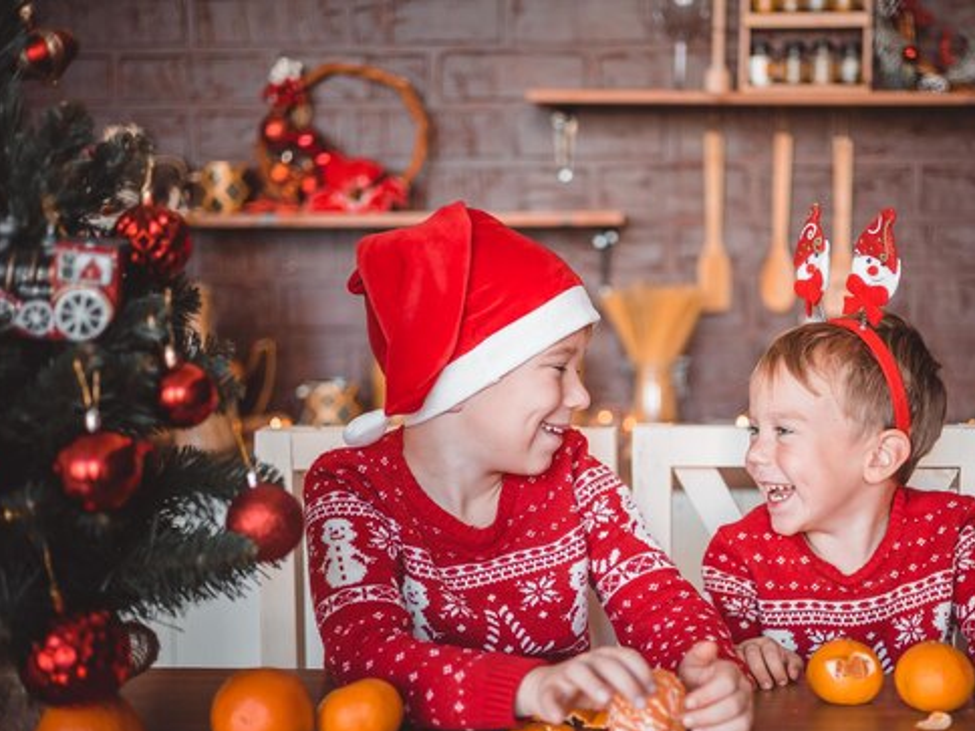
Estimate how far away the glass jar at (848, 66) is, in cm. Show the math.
Edges: (850, 43), (850, 84)
Actual size parallel to the image plane ≈ 8.4 cm
Size in pixels = 84 − 43 = 41 px
Focal length ≈ 1190 px
Depth = focal length × actual size / size in pixels = 1190 × 8.4 / 41 = 243.8 cm
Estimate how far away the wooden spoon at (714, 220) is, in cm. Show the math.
Edges: (706, 130), (716, 313)
Actual size parallel to the image plane ≈ 39.5 cm
Size in pixels = √((716 − 706)² + (313 − 130)²) = 183 px
Depth = focal length × actual size / size in pixels = 1190 × 39.5 / 183 = 256.9 cm
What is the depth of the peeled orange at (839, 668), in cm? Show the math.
Edges: (805, 672), (883, 672)
Actual size parallel to the image plane ≈ 6.4 cm
Size in pixels = 883 − 805 = 78 px
Depth = focal length × actual size / size in pixels = 1190 × 6.4 / 78 = 97.6 cm
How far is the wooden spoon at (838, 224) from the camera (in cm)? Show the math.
Edges: (845, 134), (837, 314)
Actual size parallel to the image plane ≈ 38.4 cm
Size in pixels = √((845 − 837)² + (314 − 134)²) = 180 px
Depth = focal length × actual size / size in pixels = 1190 × 38.4 / 180 = 253.9 cm
